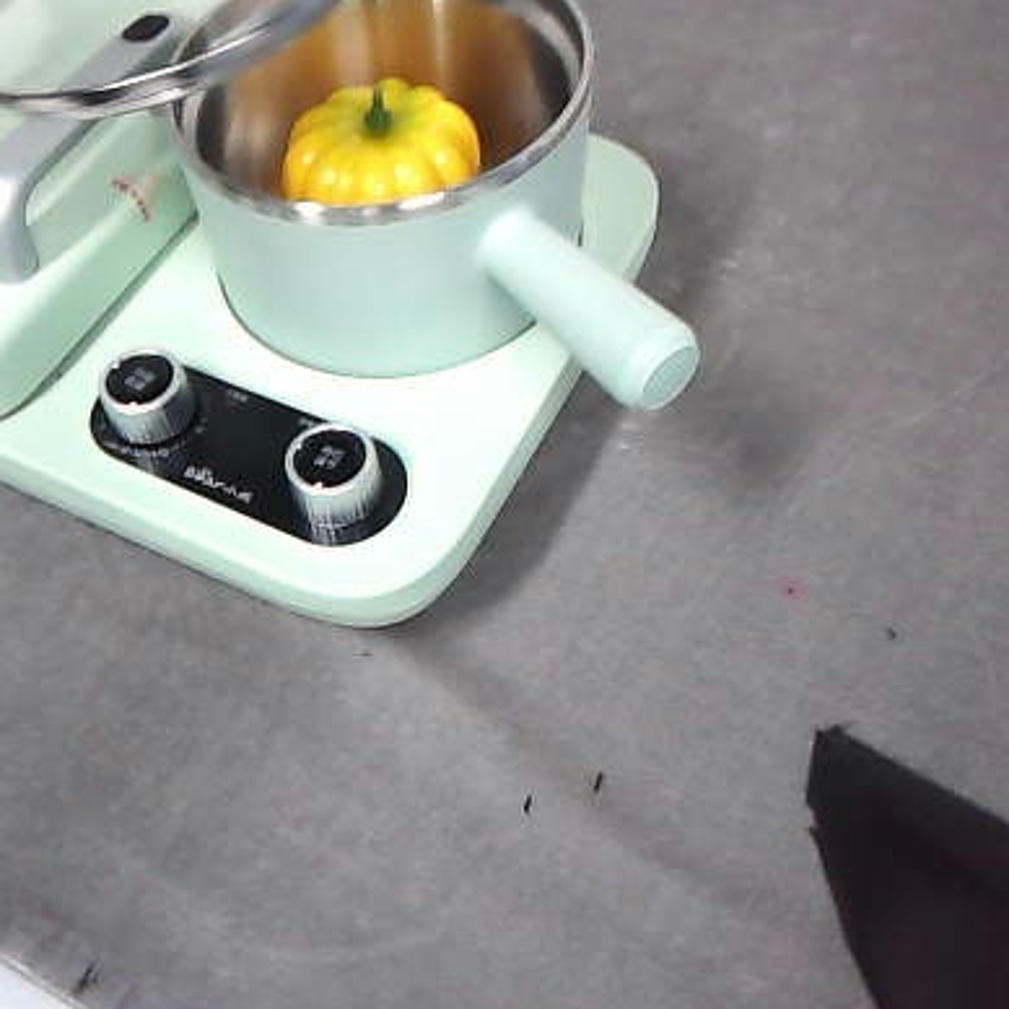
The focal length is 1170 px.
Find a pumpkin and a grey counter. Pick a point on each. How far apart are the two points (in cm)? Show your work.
Pumpkin: pixel (379, 146), depth ≈ 46.1 cm
Grey counter: pixel (872, 525), depth ≈ 45.9 cm
Gap across the image ≈ 24.4 cm
Depth gap = 46.1 − 45.9 = 0.2 cm
Straight-line distance = √(gap across the image² + depth gap²) = √(24.4² + 0.2²) = 24.4 cm
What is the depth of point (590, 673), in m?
0.436
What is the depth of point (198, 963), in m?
0.391
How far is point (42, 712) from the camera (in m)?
0.452
